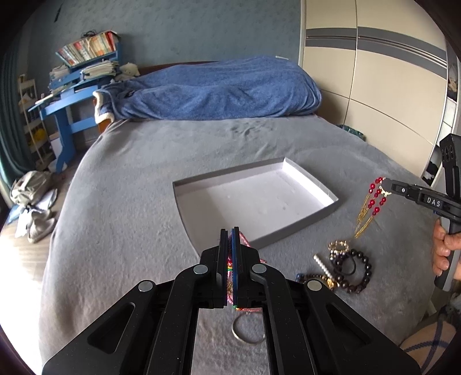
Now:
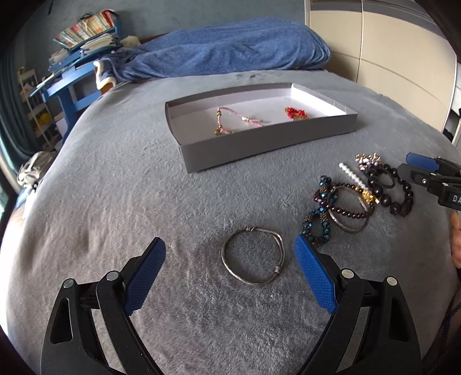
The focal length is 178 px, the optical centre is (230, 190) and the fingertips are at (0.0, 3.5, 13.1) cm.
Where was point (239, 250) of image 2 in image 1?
[242, 325]
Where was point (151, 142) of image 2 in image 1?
[164, 227]
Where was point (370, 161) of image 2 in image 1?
[339, 252]
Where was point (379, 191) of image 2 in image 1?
[340, 278]
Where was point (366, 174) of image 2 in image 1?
[333, 264]
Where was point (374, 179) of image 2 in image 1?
[338, 268]
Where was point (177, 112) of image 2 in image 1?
[182, 191]
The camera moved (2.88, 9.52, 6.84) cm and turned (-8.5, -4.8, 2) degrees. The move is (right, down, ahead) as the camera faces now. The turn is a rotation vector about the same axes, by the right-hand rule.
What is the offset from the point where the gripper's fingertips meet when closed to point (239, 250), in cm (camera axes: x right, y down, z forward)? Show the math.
In image 1: (242, 325)
Lens distortion: too large to triangulate
Estimated depth ≈ 12.6 cm
Right of the camera ≈ 0.7 cm
Down from the camera ≈ 4.4 cm
Offset = (right, down, depth) - fingertips = (0.7, 4.4, 12.6) - (0.0, 3.5, 13.1) = (0.7, 0.9, -0.5) cm
Would closing now pinch that exact spot? yes
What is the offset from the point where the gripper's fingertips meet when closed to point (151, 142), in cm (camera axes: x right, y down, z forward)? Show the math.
In image 1: (164, 227)
Lens distortion: too large to triangulate
Estimated depth ≈ 24.5 cm
Right of the camera ≈ -11.9 cm
Down from the camera ≈ -7.3 cm
Offset = (right, down, depth) - fingertips = (-11.9, -7.3, 24.5) - (0.0, 3.5, 13.1) = (-11.9, -10.8, 11.4) cm
Would closing now pinch that exact spot? no
